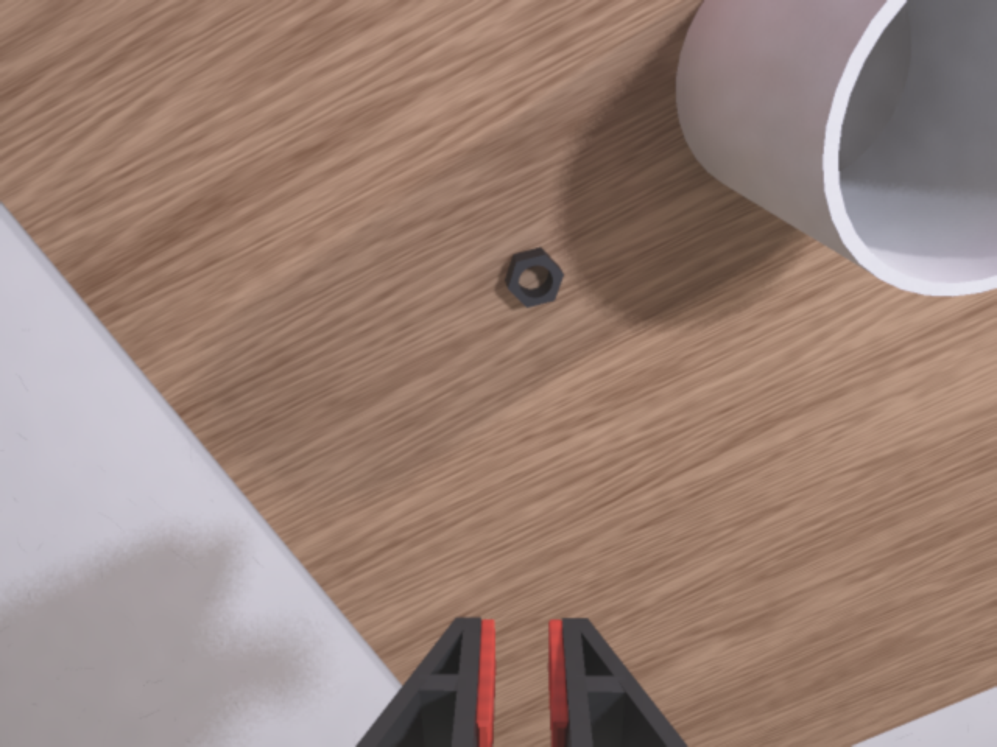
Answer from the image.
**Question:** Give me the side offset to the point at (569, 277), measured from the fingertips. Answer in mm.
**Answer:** 16 mm to the right

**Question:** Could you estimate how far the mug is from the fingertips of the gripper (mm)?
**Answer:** 201 mm

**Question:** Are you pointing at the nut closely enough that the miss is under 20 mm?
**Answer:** Yes

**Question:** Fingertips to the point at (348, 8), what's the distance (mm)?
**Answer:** 175 mm

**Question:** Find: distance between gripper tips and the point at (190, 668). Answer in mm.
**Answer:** 251 mm

